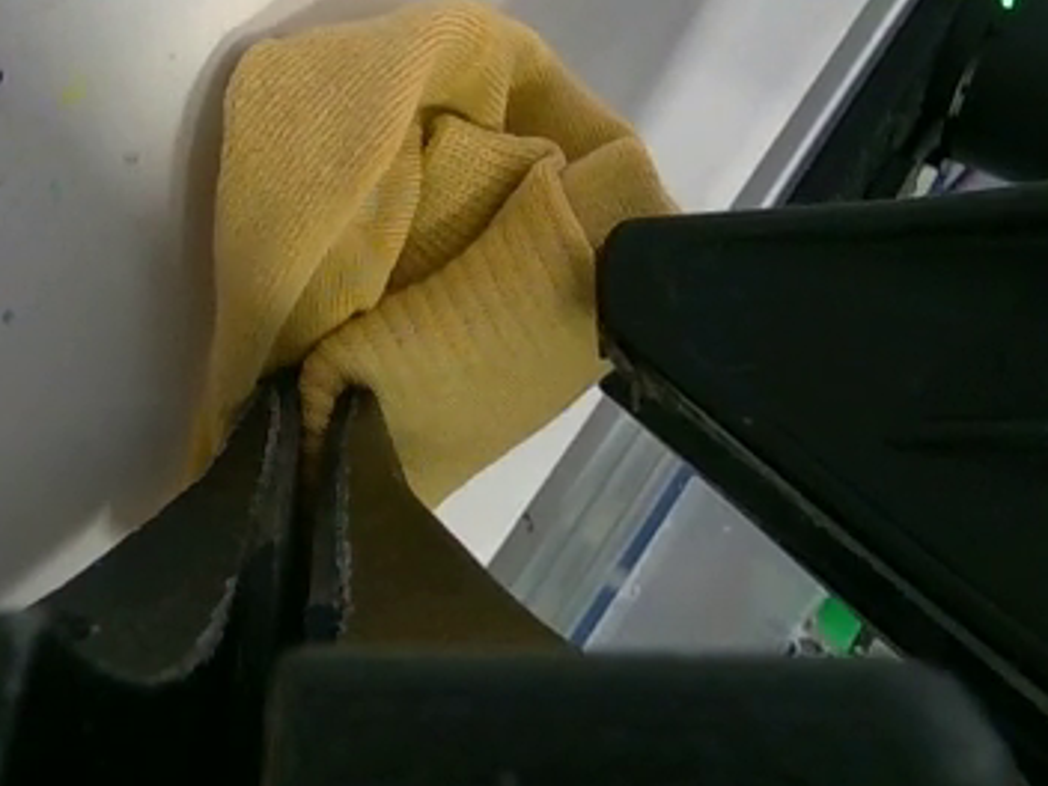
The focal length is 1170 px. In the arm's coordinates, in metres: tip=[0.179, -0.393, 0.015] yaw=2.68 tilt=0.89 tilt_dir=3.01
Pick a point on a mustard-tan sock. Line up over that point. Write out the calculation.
Mustard-tan sock: at (418, 236)
Spot straight below the gripper: (321, 410)
Gap right in the image ≈ 0.012 m
Gap up in the image ≈ 0.024 m
Image right, in the arm's axes = (cos(yaw), sin(yaw)) = (cos(2.68), sin(2.68)) = (-0.895, 0.445)
Image up, in the arm's axes = (-sin(yaw), cos(yaw)) = (-0.445, -0.895)
Move = gap right · image right + gap up · image up = 0.012 · (-0.895, 0.445) + 0.024 · (-0.445, -0.895) = (-0.021, -0.016) m
Target = tip + move = (0.179, -0.393) + (-0.021, -0.016) = (0.158, -0.409) m
Length of the move = √((-0.021)² + (-0.016)²) = 0.026 m
Already lined up (within 0.02 m)? 0.026 ≥ 0.02, so no
